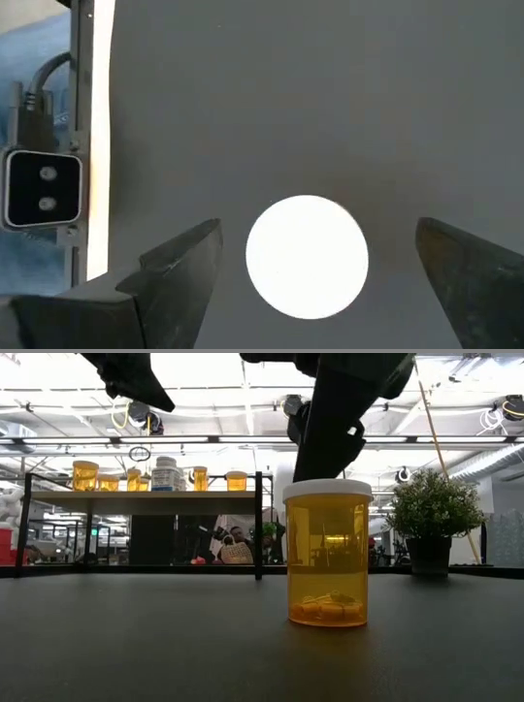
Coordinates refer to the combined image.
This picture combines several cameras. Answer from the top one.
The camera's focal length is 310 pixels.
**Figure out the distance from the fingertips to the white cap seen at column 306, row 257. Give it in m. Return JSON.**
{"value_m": 0.015}

